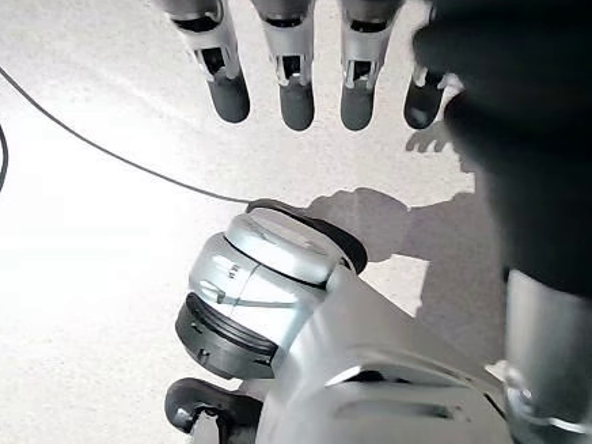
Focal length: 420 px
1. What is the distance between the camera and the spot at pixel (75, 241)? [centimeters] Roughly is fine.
64 cm.
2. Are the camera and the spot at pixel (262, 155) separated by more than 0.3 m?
Yes.
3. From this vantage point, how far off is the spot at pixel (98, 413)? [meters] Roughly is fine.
0.64 m.
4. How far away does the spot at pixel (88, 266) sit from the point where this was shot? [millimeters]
640 mm.
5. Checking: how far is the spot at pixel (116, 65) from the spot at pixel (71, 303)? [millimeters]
355 mm.
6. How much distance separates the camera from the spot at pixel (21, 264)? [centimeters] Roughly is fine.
64 cm.
